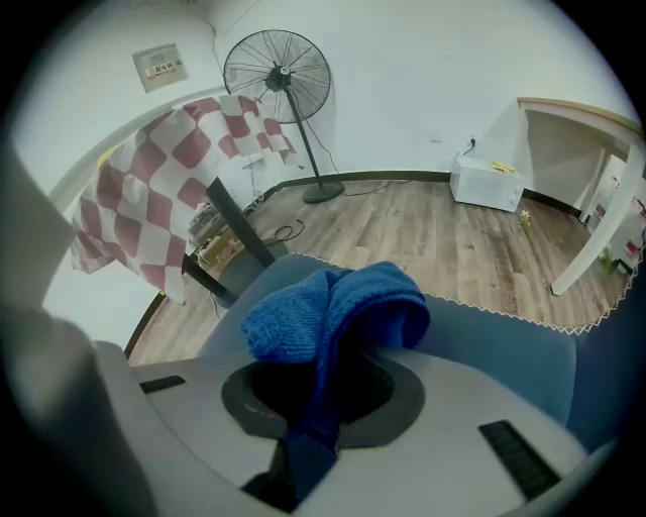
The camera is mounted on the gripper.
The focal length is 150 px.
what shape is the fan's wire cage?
round
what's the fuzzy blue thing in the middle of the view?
it looks like a blue towel or cloth.
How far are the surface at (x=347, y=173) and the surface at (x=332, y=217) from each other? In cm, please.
68.1cm
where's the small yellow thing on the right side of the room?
on top of the white box
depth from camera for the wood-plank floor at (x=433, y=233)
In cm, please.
70.8cm
